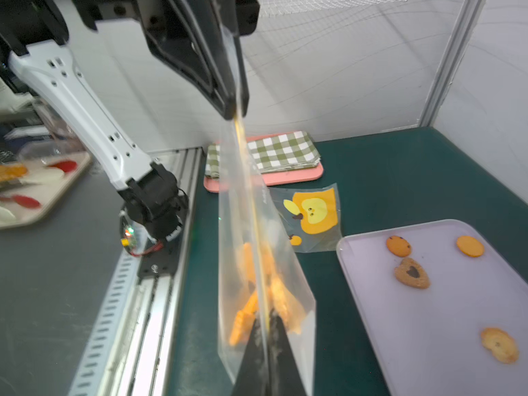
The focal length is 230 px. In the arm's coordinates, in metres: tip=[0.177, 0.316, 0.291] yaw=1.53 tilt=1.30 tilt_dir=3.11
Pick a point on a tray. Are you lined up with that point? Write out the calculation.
Tray: pixel (424, 326)
Where the gripper would land if lowered vertically: below the picture
Offset right in the picture ≈ 0.234 m
Offset up in the picture ≈ 0.107 m
Picture right, in the arm's axes = (cos(yaw), sin(yaw)) = (cos(1.53), sin(1.53)) = (0.041, 0.999)
Picture up, in the arm's axes = (-sin(yaw), cos(yaw)) = (-0.999, 0.041)
Move = offset right * picture right + offset up * picture up = 0.234 * (0.041, 0.999) + 0.107 * (-0.999, 0.041) = (-0.097, 0.238) m
Target = tip + move = (0.177, 0.316) + (-0.097, 0.238) = (0.080, 0.554) m
Length of the move = sqrt((-0.097)^2 + 0.238^2) = 0.257 m
Lined up (within 0.02 m)? 0.257 >= 0.02, so no
